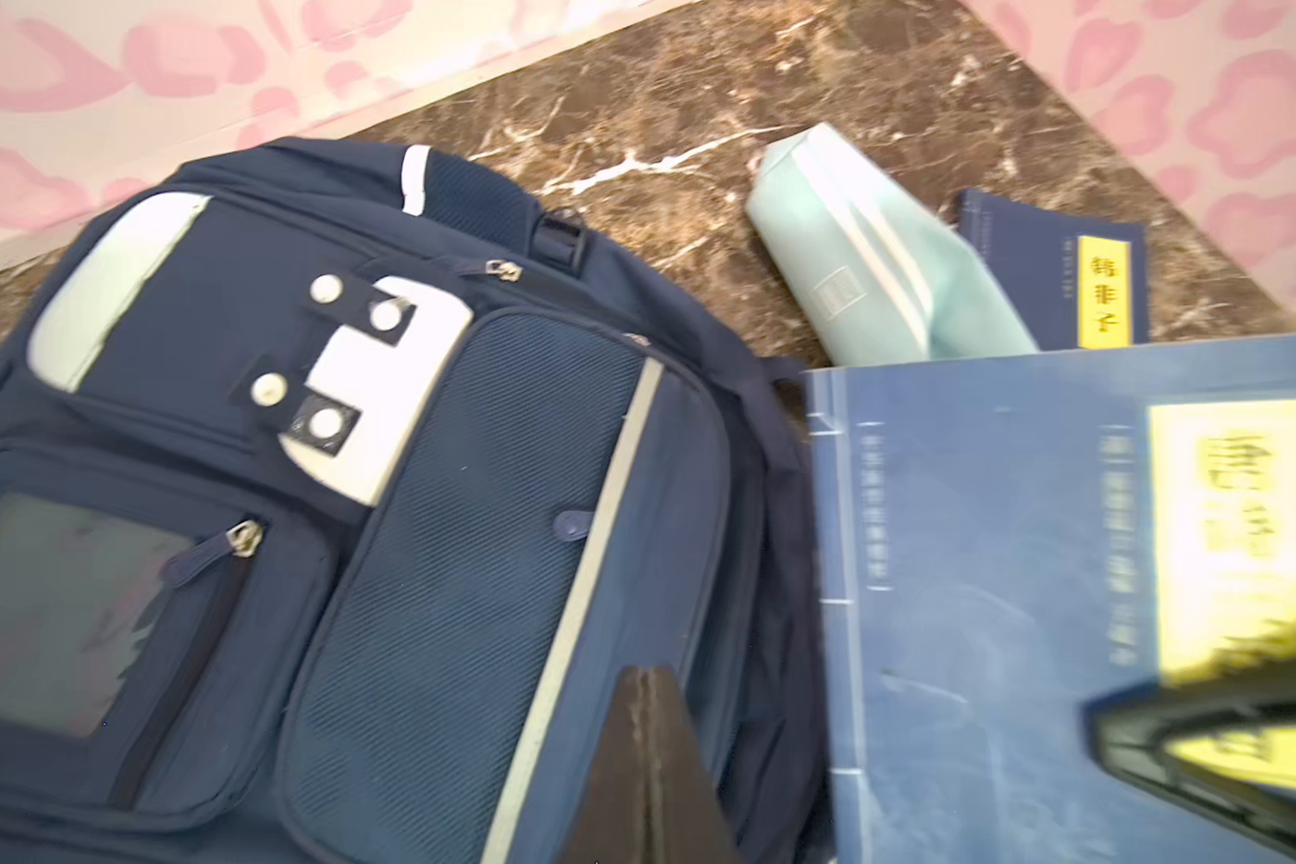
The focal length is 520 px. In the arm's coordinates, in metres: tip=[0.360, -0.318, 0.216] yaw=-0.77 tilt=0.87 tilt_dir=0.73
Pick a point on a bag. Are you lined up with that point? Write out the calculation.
Bag: at (359, 467)
Spot straight below the gripper: (612, 661)
Gap right in the image ~ -0.115 m
Gap up in the image ~ 0.075 m
Image right, in the arm's axes = (cos(yaw), sin(yaw)) = (cos(-0.77), sin(-0.77)) = (0.718, -0.696)
Image up, in the arm's axes = (-sin(yaw), cos(yaw)) = (0.696, 0.718)
Move = gap right * image right + gap up * image up = -0.115 * (0.718, -0.696) + 0.075 * (0.696, 0.718) = (-0.030, 0.134) m
Goal = tip + move = (0.360, -0.318) + (-0.030, 0.134) = (0.330, -0.184) m
Length of the move = sqrt((-0.030)**2 + 0.134**2) = 0.137 m
Lined up (within 0.02 m)? 0.137 >= 0.02, so no
